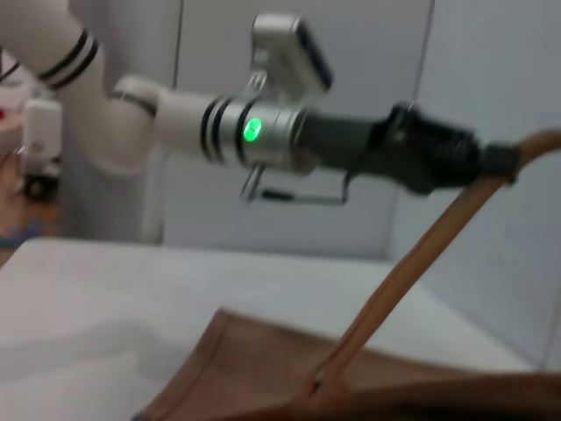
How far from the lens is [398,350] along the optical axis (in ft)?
1.893

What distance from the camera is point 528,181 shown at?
65.4 cm

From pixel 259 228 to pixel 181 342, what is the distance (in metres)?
0.380

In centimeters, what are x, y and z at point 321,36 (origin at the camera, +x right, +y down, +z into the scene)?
(5.7, -28.7, 87.2)

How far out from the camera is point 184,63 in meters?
0.807

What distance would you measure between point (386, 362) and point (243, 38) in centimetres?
53.5

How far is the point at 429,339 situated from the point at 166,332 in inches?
11.79

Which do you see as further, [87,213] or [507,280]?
[87,213]

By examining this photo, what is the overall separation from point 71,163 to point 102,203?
176mm

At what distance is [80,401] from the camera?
0.396 metres

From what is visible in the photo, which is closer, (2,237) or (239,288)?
(239,288)

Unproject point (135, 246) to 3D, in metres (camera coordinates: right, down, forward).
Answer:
(-0.224, 0.052, 0.790)

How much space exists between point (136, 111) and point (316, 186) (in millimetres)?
451

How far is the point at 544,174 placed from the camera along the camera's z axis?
2.069 ft

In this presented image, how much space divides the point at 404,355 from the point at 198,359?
22.3 centimetres

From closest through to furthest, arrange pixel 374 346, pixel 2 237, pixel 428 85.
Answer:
pixel 374 346 → pixel 428 85 → pixel 2 237

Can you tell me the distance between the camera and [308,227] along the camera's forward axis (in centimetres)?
90.5

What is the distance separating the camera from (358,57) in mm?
897

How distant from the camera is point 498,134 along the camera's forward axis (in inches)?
28.05

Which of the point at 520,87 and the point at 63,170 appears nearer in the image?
the point at 520,87

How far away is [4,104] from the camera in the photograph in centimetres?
334.2

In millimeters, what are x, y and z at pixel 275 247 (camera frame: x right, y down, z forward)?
(-18, 61, 895)

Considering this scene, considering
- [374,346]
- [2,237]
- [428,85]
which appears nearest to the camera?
[374,346]
